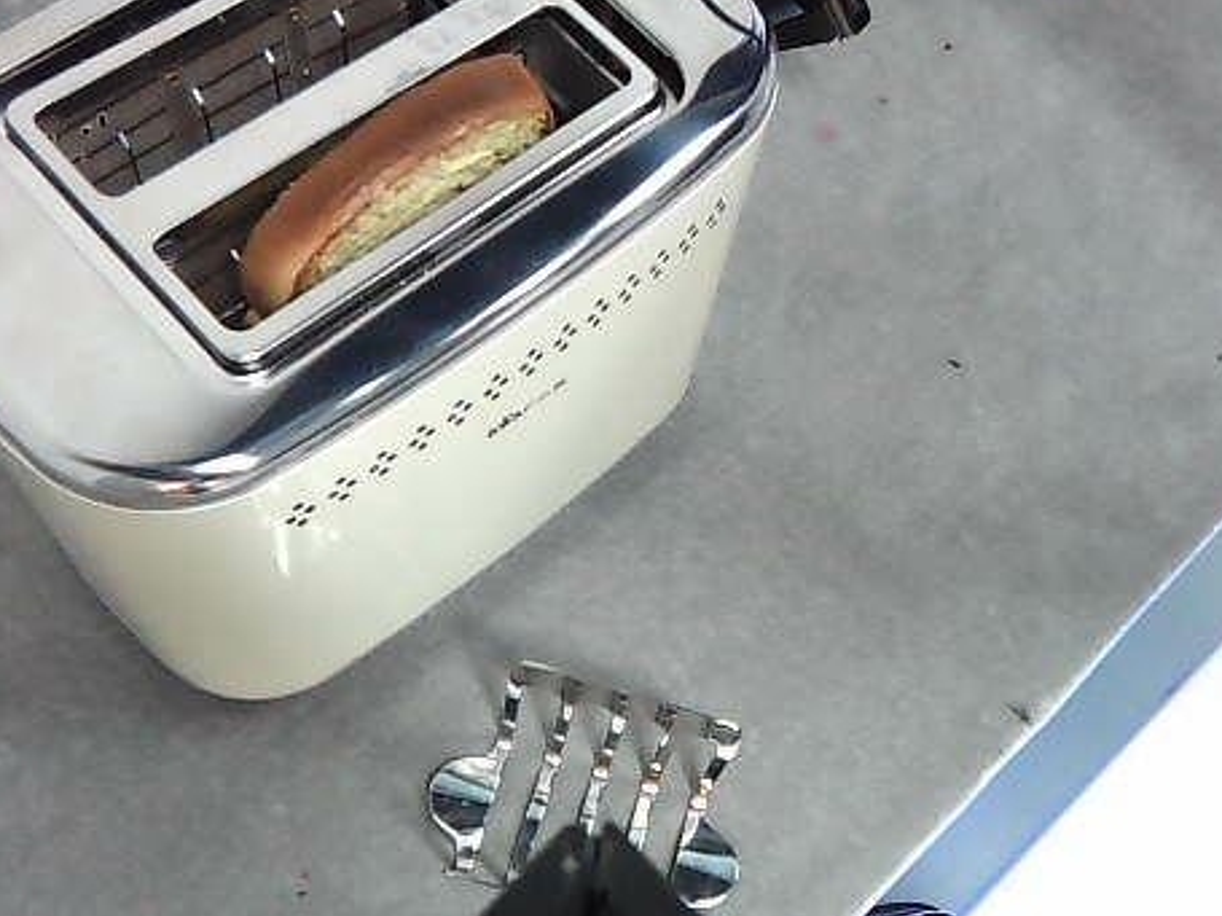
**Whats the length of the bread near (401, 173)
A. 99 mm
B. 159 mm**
A.

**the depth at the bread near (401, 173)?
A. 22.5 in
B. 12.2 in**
B.

